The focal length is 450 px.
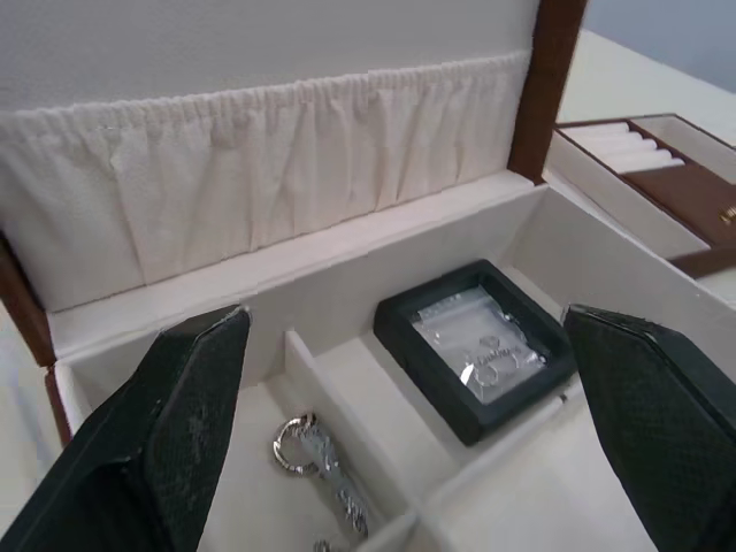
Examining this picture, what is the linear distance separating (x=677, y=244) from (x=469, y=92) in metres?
0.17

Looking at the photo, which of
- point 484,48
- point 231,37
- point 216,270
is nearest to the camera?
point 231,37

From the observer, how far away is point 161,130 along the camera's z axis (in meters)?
0.13

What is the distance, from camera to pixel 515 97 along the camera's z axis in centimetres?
21.8

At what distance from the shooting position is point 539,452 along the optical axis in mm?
174

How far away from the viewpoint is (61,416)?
0.385 ft

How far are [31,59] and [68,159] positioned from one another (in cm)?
2.4

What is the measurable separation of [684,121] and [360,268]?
0.39 metres

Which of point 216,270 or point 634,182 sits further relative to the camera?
point 634,182

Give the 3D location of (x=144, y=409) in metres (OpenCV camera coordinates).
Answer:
(-0.030, 0.018, 0.062)

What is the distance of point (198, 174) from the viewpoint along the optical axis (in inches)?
5.67

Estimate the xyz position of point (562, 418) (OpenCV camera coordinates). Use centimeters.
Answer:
(7.9, 5.8, 18.1)

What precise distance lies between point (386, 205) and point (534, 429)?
0.348 ft

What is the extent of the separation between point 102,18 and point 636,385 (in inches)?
5.68

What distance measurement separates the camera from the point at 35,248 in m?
0.13

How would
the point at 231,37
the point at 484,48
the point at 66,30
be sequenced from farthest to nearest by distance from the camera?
the point at 484,48 → the point at 231,37 → the point at 66,30

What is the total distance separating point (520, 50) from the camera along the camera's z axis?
206 mm

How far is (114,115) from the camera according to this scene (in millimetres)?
124

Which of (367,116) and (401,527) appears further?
(367,116)

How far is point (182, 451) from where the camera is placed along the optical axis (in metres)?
0.07

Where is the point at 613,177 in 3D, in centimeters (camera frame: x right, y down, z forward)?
(16.9, -6.6, 30.9)

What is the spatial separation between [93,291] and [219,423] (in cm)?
8.7

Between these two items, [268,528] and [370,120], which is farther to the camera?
[370,120]
